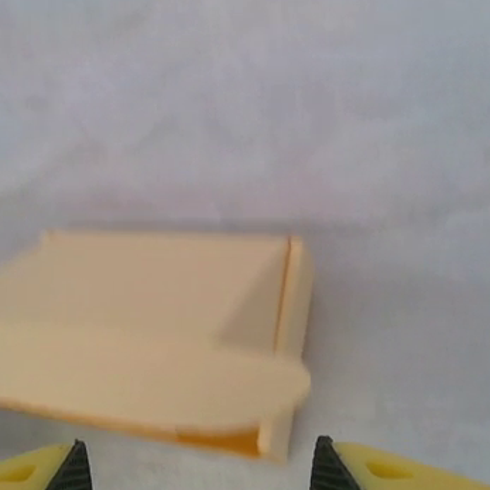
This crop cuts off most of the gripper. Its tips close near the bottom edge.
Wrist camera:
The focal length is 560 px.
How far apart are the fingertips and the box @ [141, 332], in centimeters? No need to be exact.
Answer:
Roughly 11 cm.
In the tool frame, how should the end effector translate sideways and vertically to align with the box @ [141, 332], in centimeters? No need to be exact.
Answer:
2 cm to the left, 4 cm down.
